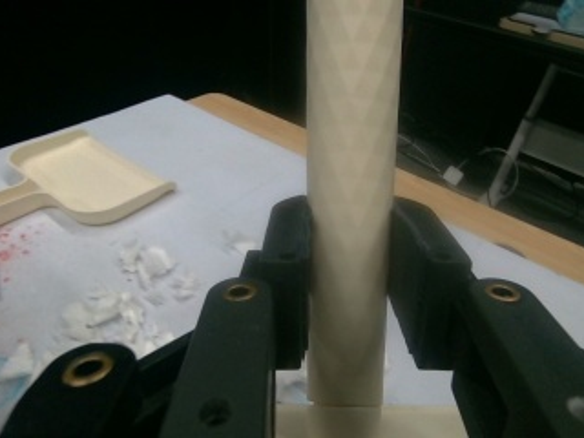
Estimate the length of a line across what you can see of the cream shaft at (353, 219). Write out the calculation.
Actual size ≈ 1.8 cm
Opposite edges: (314, 219), (389, 219)
Apparent size = 389 - 314 = 75 px
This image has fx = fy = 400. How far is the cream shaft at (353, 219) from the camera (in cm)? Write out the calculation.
Depth = focal length × actual size / apparent size = 400 × 1.8 / 75 = 9.6 cm
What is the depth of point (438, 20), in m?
1.103
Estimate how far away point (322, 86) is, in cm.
8.9
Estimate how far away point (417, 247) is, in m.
0.081
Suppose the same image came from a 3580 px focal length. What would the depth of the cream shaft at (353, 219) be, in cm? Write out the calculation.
Depth = focal length × actual size / apparent size = 3580 × 1.8 / 75 = 85.9 cm
